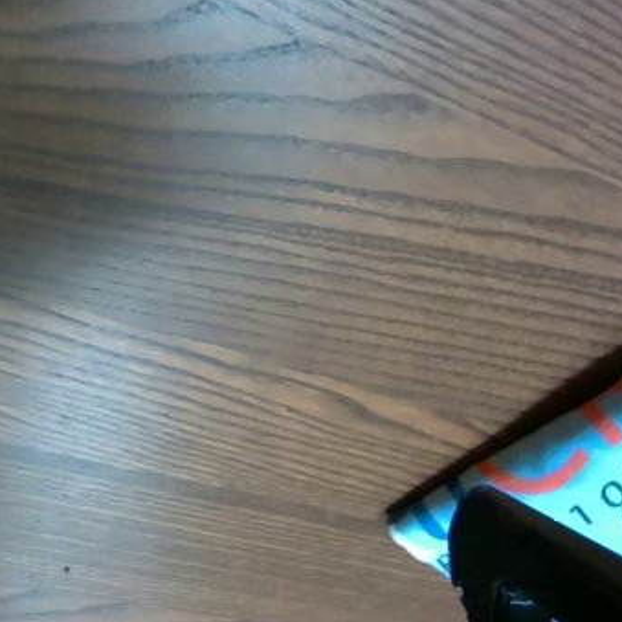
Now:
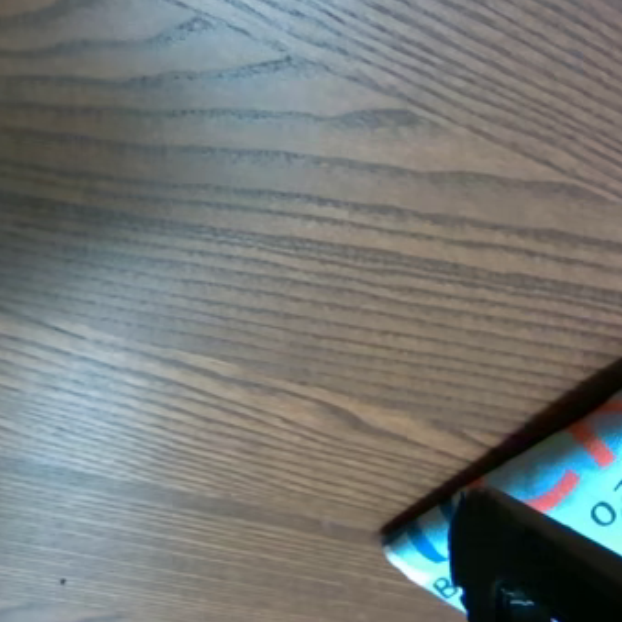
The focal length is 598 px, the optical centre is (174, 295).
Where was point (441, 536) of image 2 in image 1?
[446, 517]
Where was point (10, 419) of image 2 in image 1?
[13, 406]
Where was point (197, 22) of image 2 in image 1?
[204, 4]
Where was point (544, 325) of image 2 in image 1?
[552, 314]
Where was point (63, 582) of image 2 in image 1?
[67, 570]
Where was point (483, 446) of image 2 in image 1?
[488, 435]
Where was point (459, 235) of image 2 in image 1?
[468, 223]
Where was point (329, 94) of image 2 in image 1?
[338, 78]
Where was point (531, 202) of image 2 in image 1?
[541, 190]
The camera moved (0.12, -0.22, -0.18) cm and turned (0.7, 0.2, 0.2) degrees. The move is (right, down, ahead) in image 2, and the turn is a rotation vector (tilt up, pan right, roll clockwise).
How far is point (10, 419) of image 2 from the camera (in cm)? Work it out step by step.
Same point in image 1: (13, 406)
Lens distortion: small
With the camera's turn undone = (13, 406) rotated by (-0.7, -0.2, -0.2) degrees = (11, 414)
Parallax in y = 414 - 419 = -5 px, too small to triangulate
Depth by eye ~ 25.1 cm
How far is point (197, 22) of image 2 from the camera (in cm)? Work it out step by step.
Same point in image 1: (204, 4)
Lens distortion: small
With the camera's turn undone = (204, 4) rotated by (-0.7, -0.2, -0.2) degrees = (201, 13)
Parallax in y = 13 - 22 = -9 px, too small to triangulate
Depth by eye ~ 19.1 cm
